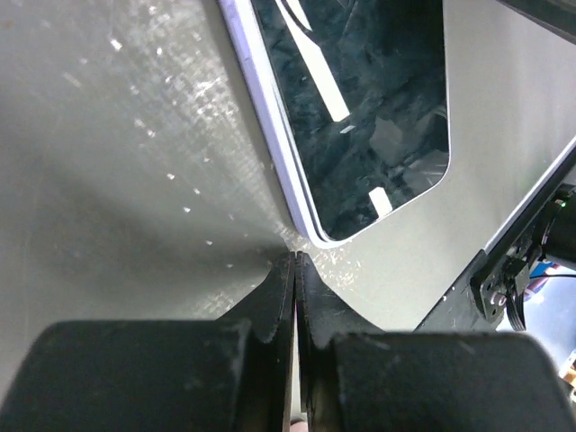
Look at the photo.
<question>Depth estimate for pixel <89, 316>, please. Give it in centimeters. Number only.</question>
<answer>11.1</answer>
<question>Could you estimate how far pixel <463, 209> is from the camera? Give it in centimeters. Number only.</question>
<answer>22.7</answer>
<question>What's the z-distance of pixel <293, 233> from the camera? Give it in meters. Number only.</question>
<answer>0.149</answer>
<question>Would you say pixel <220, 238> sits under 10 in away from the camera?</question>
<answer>Yes.</answer>
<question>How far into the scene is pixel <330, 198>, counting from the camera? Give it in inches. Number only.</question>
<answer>5.4</answer>
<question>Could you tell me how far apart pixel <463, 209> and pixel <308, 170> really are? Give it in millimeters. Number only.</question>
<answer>146</answer>
